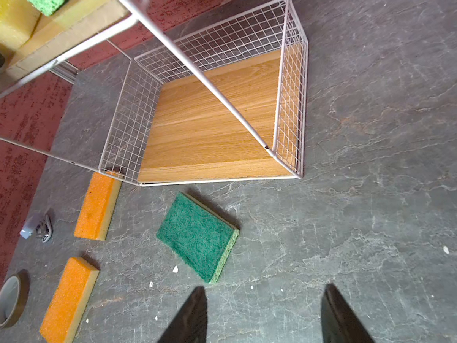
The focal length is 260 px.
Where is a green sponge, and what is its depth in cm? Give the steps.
Position in the image: (194, 231)
Edge pixels: (182, 258), (214, 212)
Size in the image = sqrt((214 - 182)**2 + (258 - 212)**2) = 56 px
True size ~ 7.1 cm
Depth = focal length * true size / size in the image = 260 * 7.1 / 56 = 33.0 cm
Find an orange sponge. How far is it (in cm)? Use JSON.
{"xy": [65, 310], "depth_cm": 41.6}
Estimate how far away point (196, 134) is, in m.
0.416
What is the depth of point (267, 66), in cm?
39.3
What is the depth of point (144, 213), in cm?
43.4
